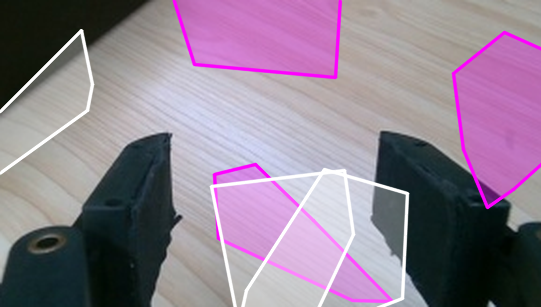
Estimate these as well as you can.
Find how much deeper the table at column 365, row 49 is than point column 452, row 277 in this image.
roughly 14.2cm
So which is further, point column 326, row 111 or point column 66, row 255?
point column 326, row 111
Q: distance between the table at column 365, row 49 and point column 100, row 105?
roughly 14.2cm
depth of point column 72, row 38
roughly 20.5cm
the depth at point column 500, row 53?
roughly 21.7cm
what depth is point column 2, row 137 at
roughly 18.9cm
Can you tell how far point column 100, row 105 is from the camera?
roughly 19.9cm
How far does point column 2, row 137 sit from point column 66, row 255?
roughly 16.3cm
